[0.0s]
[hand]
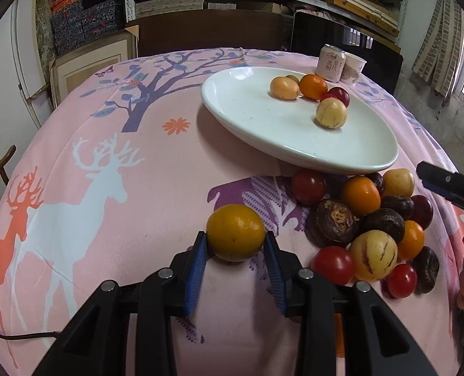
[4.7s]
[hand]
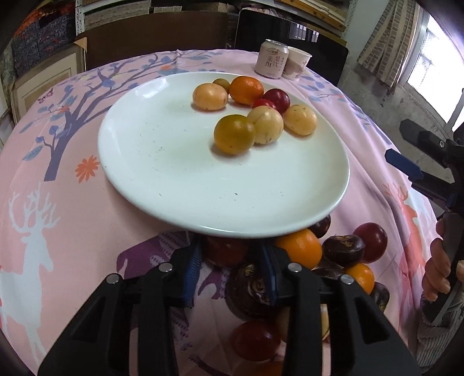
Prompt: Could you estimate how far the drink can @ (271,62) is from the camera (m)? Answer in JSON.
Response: {"answer_m": 0.309}

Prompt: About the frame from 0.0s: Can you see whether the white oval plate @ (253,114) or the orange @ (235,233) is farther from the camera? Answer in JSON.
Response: {"answer": "white oval plate"}

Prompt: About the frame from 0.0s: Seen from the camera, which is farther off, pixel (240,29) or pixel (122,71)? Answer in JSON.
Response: {"answer": "pixel (240,29)"}

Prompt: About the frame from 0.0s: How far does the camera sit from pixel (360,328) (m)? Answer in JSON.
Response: {"answer_m": 0.042}

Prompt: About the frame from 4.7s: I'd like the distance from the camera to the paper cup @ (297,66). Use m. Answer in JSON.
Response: {"answer_m": 0.330}

